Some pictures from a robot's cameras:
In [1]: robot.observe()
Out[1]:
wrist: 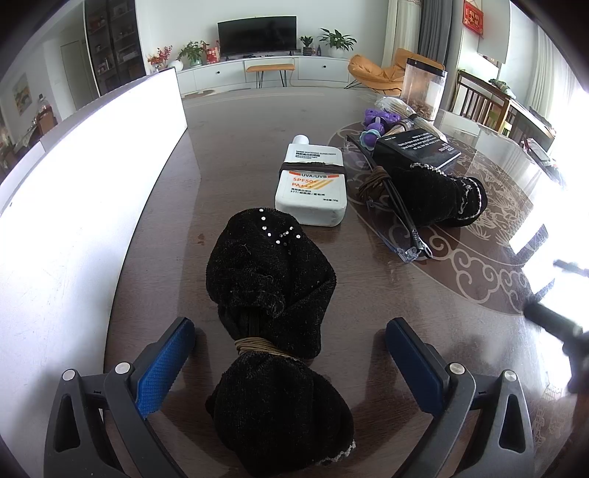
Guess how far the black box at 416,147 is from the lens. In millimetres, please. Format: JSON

{"result_mm": 165}

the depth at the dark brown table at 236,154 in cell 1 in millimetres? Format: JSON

{"result_mm": 212}

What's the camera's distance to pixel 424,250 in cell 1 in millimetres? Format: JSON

{"result_mm": 135}

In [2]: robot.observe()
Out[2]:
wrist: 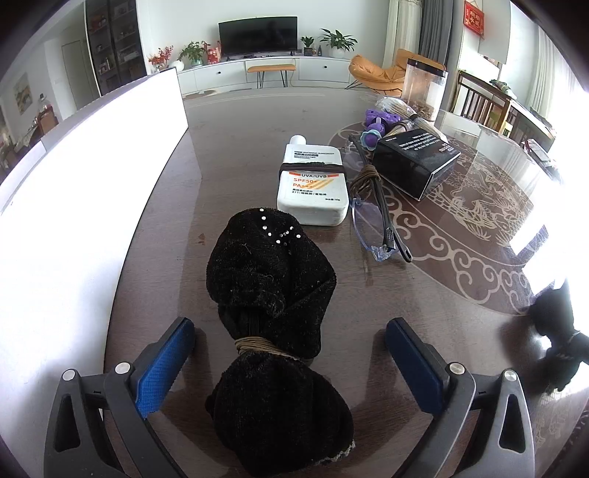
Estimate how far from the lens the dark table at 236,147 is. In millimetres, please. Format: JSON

{"result_mm": 223}

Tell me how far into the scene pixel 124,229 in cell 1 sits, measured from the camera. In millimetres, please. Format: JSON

{"result_mm": 139}

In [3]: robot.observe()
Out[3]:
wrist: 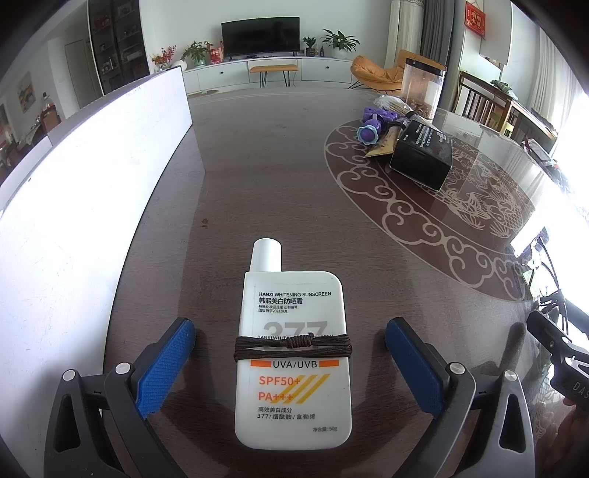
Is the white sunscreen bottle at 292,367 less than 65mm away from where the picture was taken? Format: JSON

{"result": false}

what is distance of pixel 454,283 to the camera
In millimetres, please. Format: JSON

{"result_mm": 126}

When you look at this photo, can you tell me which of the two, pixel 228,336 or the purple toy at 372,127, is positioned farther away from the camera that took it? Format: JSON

{"result": "purple toy at 372,127"}

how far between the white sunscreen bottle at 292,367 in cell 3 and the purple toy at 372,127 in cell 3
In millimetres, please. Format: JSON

{"result_mm": 252}

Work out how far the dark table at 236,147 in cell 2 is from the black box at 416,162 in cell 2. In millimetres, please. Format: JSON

{"result_mm": 181}

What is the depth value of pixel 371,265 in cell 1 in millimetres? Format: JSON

{"result_mm": 135}

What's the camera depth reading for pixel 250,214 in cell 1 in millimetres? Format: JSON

{"result_mm": 101}

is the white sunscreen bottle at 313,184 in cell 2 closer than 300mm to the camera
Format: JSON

{"result": true}

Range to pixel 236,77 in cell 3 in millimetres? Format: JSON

{"result_mm": 1949}

